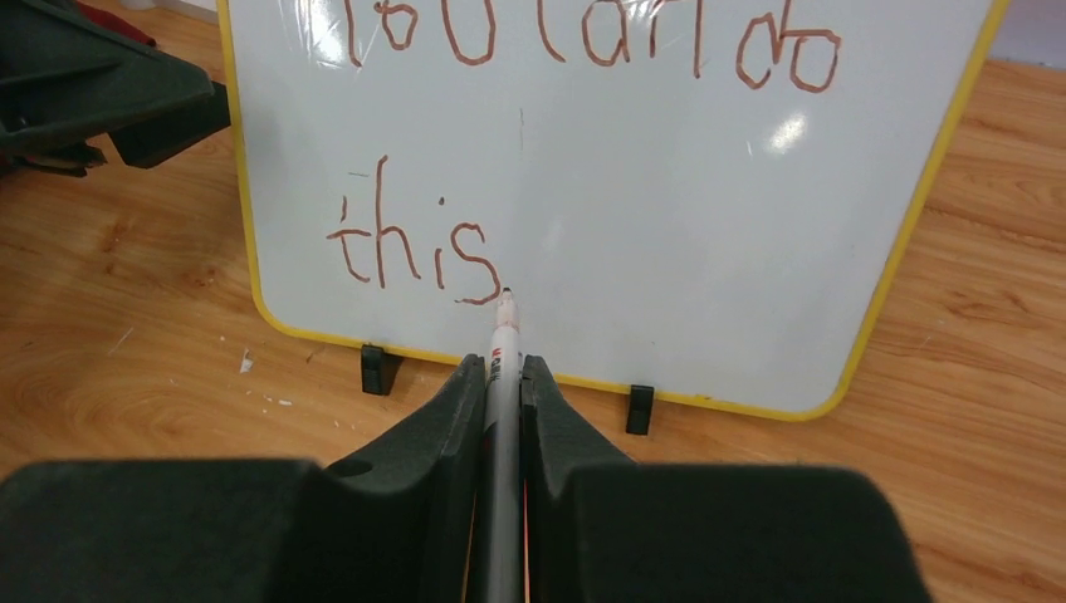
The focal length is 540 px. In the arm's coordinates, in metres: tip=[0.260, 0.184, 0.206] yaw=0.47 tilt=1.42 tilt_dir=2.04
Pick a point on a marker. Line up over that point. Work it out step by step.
Marker: pixel (498, 564)
Spot straight below the gripper: (527, 504)
Error right in the image ≈ 0.002 m
Error up in the image ≈ -0.053 m
Image right, in the arm's axes = (cos(yaw), sin(yaw)) = (cos(0.47), sin(0.47)) = (0.892, 0.453)
Image up, in the arm's axes = (-sin(yaw), cos(yaw)) = (-0.453, 0.892)
Move = error right × image right + error up × image up = 0.002 × (0.892, 0.453) + (-0.053) × (-0.453, 0.892) = (0.026, -0.046) m
New position = tip + move = (0.260, 0.184) + (0.026, -0.046) = (0.286, 0.138) m
Length of the move = √(0.026² + (-0.046)²) = 0.053 m
Lined up before moving (within 0.02 m)? 0.053 ≥ 0.02, so no
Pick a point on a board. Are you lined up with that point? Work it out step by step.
Board: pixel (656, 160)
Spot straight below the gripper: (527, 504)
Error right in the image ≈ 0.067 m
Error up in the image ≈ 0.131 m
Image right, in the arm's axes = (cos(yaw), sin(yaw)) = (cos(0.47), sin(0.47)) = (0.892, 0.453)
Image up, in the arm's axes = (-sin(yaw), cos(yaw)) = (-0.453, 0.892)
Move = error right × image right + error up × image up = 0.067 × (0.892, 0.453) + 0.131 × (-0.453, 0.892) = (0.000, 0.147) m
New position = tip + move = (0.260, 0.184) + (0.000, 0.147) = (0.260, 0.331) m
Length of the move = √(0.000² + 0.147²) = 0.147 m
Lined up (within 0.02 m)? 0.147 ≥ 0.02, so no
